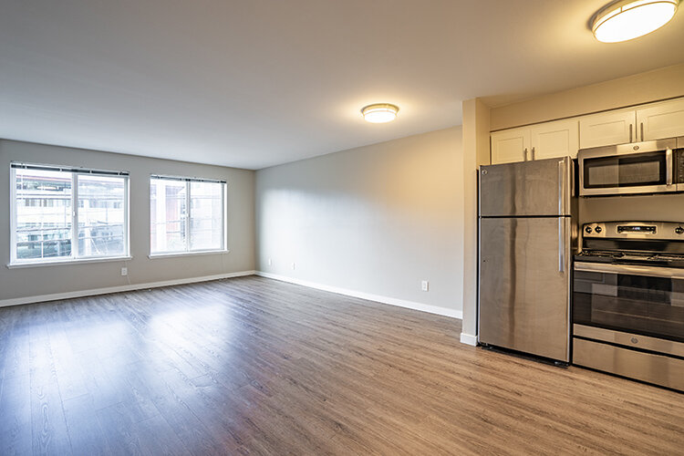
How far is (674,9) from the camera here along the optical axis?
69.6 inches

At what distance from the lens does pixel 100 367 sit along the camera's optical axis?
274 centimetres

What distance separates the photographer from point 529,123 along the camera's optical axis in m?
3.15

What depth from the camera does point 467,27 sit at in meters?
2.03

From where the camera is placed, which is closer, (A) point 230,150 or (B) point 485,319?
(B) point 485,319

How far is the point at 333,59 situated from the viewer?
2432 millimetres

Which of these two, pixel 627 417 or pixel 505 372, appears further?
pixel 505 372

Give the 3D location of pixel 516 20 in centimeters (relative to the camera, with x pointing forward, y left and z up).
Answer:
(195, -108, 129)

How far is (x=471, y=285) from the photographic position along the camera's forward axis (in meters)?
3.21

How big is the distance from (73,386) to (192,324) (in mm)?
1474

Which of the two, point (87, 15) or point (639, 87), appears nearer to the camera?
point (87, 15)

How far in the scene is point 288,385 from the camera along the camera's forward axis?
2441mm

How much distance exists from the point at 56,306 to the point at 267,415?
4.54 meters

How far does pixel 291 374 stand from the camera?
2611 millimetres

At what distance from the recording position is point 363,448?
68.7 inches

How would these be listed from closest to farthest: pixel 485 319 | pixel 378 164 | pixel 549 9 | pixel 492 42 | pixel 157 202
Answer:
pixel 549 9, pixel 492 42, pixel 485 319, pixel 378 164, pixel 157 202

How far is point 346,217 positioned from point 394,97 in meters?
2.59

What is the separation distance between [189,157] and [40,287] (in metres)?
3.08

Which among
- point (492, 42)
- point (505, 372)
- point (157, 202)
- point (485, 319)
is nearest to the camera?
point (492, 42)

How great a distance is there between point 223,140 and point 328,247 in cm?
248

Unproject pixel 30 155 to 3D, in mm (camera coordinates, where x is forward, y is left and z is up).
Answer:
(4789, 4745, 1105)

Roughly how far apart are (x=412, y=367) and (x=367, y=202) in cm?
289

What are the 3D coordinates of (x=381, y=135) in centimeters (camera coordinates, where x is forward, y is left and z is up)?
(453, -57, 133)
